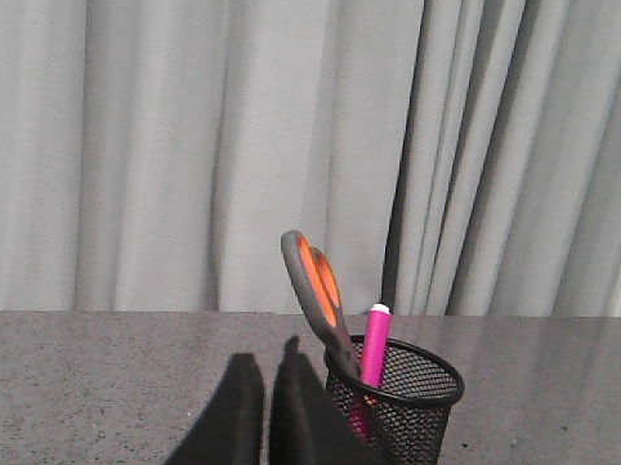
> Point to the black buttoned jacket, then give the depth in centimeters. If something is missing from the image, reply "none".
none
